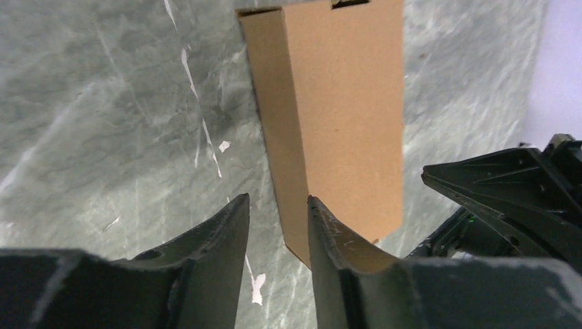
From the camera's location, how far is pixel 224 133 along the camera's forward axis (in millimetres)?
194

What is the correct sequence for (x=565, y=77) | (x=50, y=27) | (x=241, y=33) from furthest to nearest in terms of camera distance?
(x=565, y=77) > (x=241, y=33) > (x=50, y=27)

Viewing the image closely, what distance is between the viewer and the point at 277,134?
191 millimetres

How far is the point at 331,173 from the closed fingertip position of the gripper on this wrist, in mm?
56

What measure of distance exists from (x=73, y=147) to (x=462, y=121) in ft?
1.41

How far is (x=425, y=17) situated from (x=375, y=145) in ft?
0.56

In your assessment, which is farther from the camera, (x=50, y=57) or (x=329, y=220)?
(x=50, y=57)

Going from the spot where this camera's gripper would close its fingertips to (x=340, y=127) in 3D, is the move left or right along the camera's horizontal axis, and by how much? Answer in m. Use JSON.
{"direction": "right", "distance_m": 0.037}

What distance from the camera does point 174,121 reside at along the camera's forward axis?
172mm

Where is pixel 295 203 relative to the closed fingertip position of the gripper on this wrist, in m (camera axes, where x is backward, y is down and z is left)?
(-0.059, 0.008, -0.010)

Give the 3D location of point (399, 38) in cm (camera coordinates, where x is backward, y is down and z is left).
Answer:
(-18.9, -8.2, -7.0)

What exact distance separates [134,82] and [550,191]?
0.28 meters

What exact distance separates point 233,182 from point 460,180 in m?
0.18

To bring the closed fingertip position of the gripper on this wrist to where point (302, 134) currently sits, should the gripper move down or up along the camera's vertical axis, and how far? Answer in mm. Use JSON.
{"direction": "up", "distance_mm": 36}

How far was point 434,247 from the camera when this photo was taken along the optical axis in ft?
1.45

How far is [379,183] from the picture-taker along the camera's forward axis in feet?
0.73

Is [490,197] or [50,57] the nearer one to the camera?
[50,57]

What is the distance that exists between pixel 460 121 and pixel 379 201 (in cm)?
24.9

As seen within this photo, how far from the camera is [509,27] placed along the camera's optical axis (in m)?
0.41

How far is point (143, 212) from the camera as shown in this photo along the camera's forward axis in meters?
0.18

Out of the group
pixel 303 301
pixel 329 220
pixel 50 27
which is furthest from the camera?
pixel 303 301

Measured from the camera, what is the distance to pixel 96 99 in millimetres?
146

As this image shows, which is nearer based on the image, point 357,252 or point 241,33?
point 357,252

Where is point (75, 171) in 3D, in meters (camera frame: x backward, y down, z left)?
(-0.150, 0.003, 0.110)

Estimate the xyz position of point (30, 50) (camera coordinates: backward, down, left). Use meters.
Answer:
(-0.127, -0.050, 0.113)

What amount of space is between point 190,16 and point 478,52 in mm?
370

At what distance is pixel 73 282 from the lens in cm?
3.2
